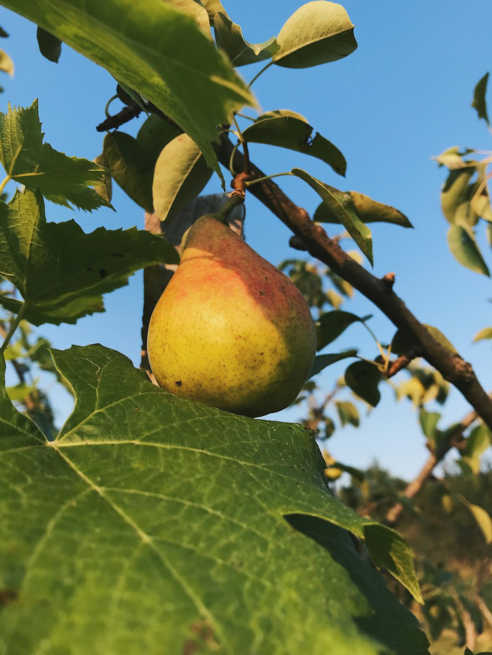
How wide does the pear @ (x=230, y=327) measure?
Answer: 6.5 cm
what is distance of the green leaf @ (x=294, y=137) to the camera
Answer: 36.1 cm
